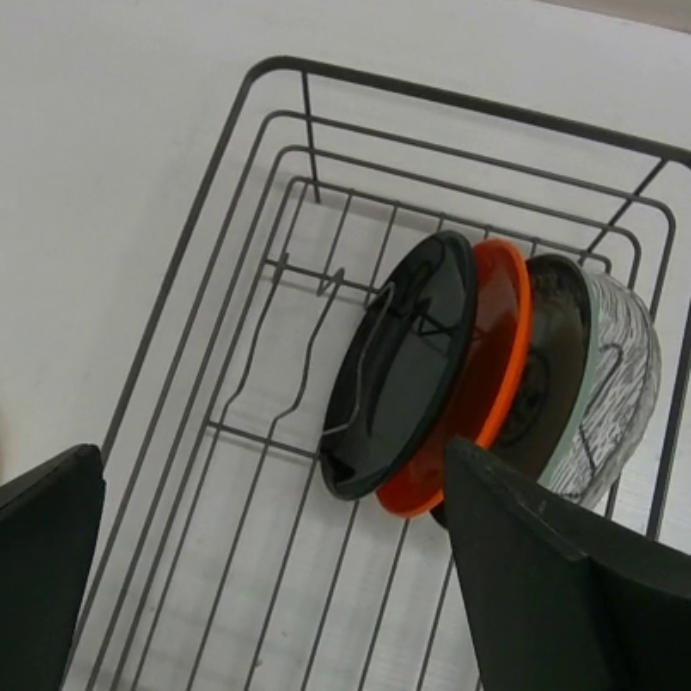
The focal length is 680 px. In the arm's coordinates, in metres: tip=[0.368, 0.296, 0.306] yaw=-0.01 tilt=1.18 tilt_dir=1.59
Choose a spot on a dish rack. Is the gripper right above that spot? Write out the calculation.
Dish rack: at (270, 628)
Going straight down, the gripper lands at: (319, 536)
Gap right in the image ≈ -0.029 m
Gap up in the image ≈ -0.053 m
Image right, in the arm's axes = (cos(yaw), sin(yaw)) = (cos(-0.01), sin(-0.01)) = (1.000, -0.010)
Image up, in the arm's axes = (-sin(yaw), cos(yaw)) = (0.010, 1.000)
Move = gap right · image right + gap up · image up = -0.029 · (1.000, -0.010) + (-0.053) · (0.010, 1.000) = (-0.030, -0.053) m
Target = tip + move = (0.368, 0.296) + (-0.030, -0.053) = (0.338, 0.243) m
Length of the move = √((-0.030)² + (-0.053)²) = 0.061 m
Lined up (within 0.02 m)? 0.061 ≥ 0.02, so no
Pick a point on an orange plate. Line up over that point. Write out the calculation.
Orange plate: at (473, 415)
Going straight down, the gripper lands at: (319, 536)
Gap right in the image ≈ 0.075 m
Gap up in the image ≈ 0.045 m
Image right, in the arm's axes = (cos(yaw), sin(yaw)) = (cos(-0.01), sin(-0.01)) = (1.000, -0.010)
Image up, in the arm's axes = (-sin(yaw), cos(yaw)) = (0.010, 1.000)
Move = gap right · image right + gap up · image up = 0.075 · (1.000, -0.010) + 0.045 · (0.010, 1.000) = (0.075, 0.044) m
Target = tip + move = (0.368, 0.296) + (0.075, 0.044) = (0.443, 0.340) m
Length of the move = √(0.075² + 0.044²) = 0.087 m
Already lined up (within 0.02 m)? 0.087 ≥ 0.02, so no
